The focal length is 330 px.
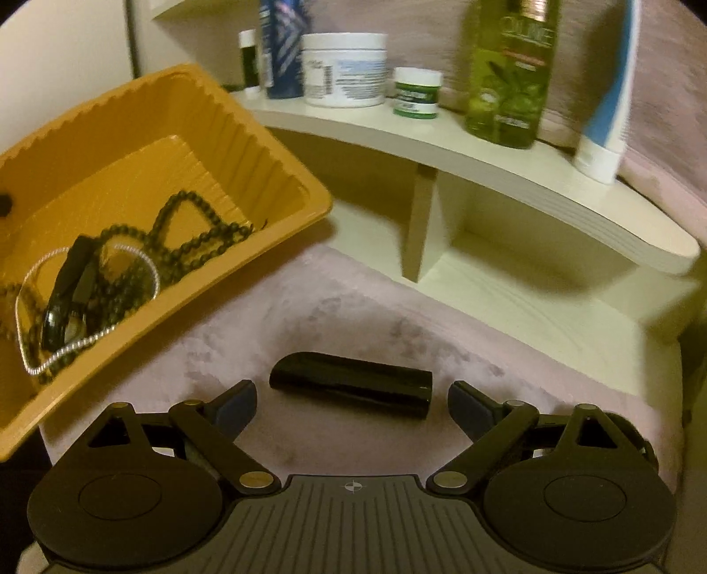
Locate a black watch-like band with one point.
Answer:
[71,296]

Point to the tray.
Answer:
(146, 115)

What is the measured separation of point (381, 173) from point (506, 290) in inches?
6.05

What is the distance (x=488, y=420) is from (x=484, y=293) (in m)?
0.145

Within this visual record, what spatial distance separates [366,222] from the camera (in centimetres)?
27.8

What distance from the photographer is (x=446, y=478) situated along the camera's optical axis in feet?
0.186

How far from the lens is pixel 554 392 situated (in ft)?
0.524

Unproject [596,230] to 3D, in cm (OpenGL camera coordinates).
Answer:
(11.4, 3.5, -12.0)

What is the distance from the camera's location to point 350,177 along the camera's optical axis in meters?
0.313

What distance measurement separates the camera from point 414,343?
7.30 inches

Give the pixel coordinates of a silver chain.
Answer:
[77, 345]

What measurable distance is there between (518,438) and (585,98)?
19.9 centimetres

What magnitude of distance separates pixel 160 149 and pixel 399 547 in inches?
12.79

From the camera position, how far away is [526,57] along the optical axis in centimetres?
11.8

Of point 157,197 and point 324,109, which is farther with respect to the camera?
point 157,197

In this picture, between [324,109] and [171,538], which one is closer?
[171,538]

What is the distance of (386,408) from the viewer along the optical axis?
0.149 meters

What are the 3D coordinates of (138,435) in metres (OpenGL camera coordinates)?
(-0.052, -0.032, -0.065)

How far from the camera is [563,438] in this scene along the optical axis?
0.210 ft

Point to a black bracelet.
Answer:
(636,437)

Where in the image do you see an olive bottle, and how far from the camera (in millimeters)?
[508,71], 128 millimeters

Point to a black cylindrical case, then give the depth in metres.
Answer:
[351, 389], 0.151 metres

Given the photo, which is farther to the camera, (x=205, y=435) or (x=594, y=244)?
(x=594, y=244)
